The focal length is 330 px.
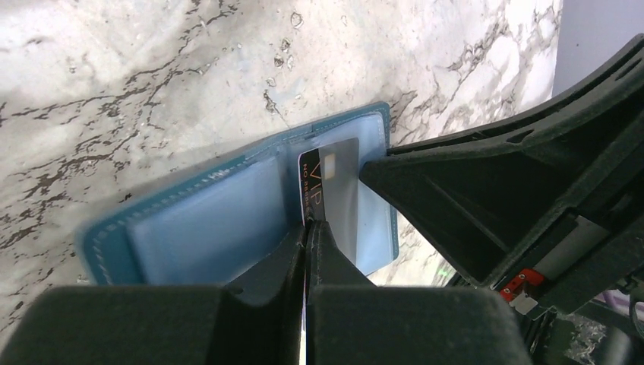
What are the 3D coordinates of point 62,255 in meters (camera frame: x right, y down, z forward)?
(-0.080, 0.021, 0.099)

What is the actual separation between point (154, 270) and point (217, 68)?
75 millimetres

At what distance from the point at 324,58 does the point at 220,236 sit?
9.0cm

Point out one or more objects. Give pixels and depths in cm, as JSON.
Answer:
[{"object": "dark card", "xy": [338, 190], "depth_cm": 16.7}, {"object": "open teal card holder", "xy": [205, 220], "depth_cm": 12.4}]

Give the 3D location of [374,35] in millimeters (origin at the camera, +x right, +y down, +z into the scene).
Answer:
(25, -78, 168)

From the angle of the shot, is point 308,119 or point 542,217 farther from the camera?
point 308,119

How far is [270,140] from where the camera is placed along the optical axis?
0.140 m

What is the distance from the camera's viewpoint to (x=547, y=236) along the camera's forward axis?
0.385 ft

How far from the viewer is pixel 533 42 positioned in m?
0.328

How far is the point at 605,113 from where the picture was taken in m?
0.099

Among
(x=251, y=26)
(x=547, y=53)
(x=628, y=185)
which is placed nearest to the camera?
(x=628, y=185)

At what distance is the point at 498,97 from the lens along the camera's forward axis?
0.300 metres

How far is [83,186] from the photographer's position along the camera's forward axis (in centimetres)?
9.8

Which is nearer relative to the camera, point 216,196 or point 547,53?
point 216,196

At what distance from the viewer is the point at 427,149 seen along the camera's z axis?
152 millimetres

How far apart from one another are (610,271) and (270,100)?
0.134 metres

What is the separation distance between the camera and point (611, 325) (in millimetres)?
259

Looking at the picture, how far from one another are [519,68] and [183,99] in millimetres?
326
